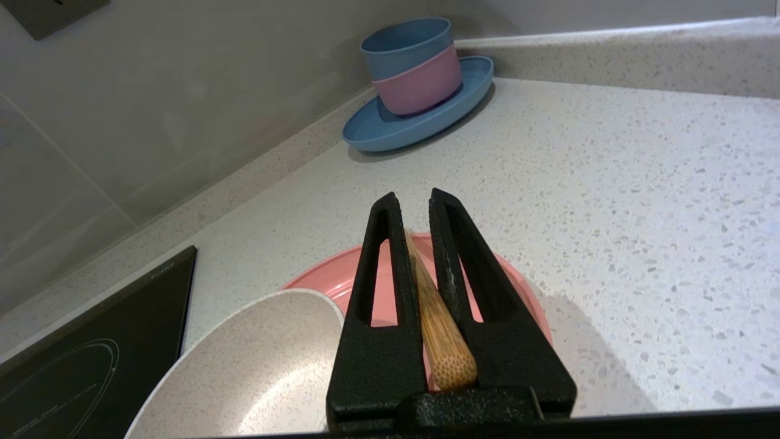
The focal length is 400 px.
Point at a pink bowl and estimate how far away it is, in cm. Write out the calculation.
Pixel: (412, 90)
Endpoints: (383, 102), (459, 66)
Span in pixels = sqrt((459 - 383)^2 + (102 - 66)^2) = 84 px
Physical span ≈ 9.2 cm
Distance = focal length * physical span / span in pixels = 400 * 9.2 / 84 = 43.8 cm
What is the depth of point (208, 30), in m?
0.47
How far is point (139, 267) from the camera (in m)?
0.52
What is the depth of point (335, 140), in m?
0.55
